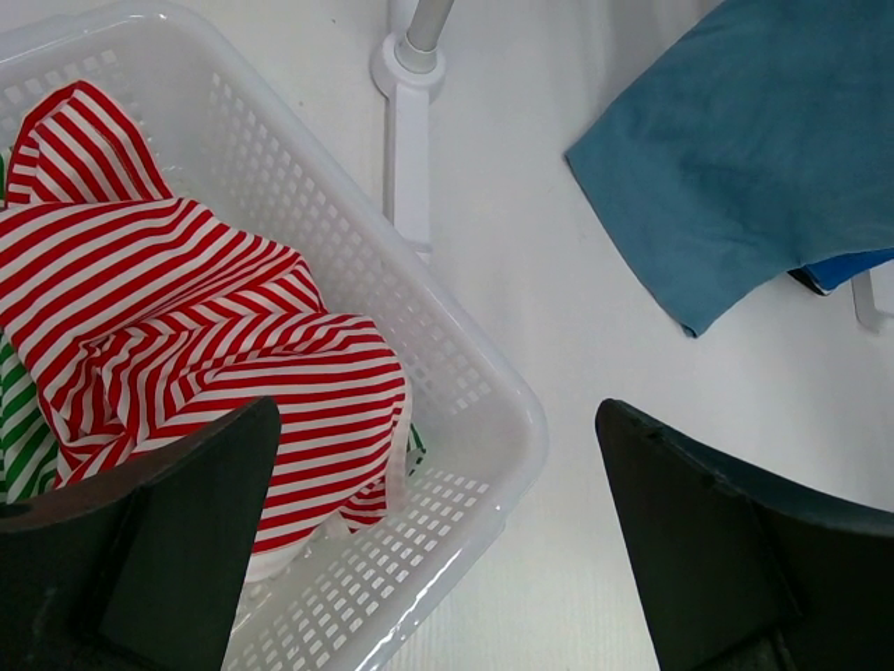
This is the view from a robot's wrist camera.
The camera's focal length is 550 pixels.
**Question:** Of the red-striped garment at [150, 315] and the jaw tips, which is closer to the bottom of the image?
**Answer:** The jaw tips are closer to the bottom edge than the red-striped garment at [150, 315].

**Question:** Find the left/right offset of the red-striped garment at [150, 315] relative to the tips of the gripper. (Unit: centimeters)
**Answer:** Estimate: 14.3 cm to the left.

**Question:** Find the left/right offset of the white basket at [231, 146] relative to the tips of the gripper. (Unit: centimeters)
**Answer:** Estimate: 13.5 cm to the left.

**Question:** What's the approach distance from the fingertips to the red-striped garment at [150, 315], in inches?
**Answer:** It's 3.8 in.

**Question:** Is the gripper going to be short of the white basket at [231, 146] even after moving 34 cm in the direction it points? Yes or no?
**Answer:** no

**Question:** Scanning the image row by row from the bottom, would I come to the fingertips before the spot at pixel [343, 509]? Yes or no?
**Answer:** No.

